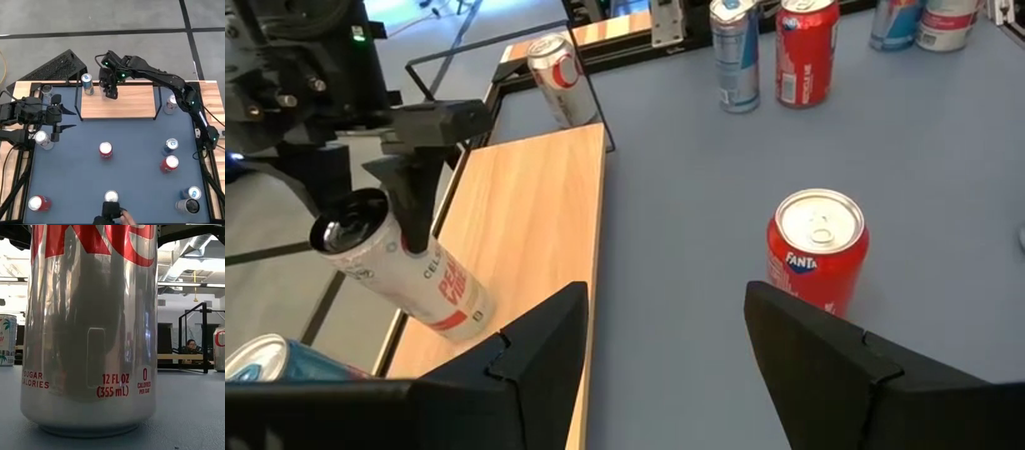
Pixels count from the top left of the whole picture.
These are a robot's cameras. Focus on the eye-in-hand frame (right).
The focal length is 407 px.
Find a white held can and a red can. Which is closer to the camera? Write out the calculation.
White held can: pixel (414, 275), depth: about 28.5 cm
Red can: pixel (816, 251), depth: about 25.2 cm
Depths: 25.2 < 28.5
Closer to the camera: red can
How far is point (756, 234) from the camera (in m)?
0.416
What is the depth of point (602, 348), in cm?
38.2
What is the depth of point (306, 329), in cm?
156.4
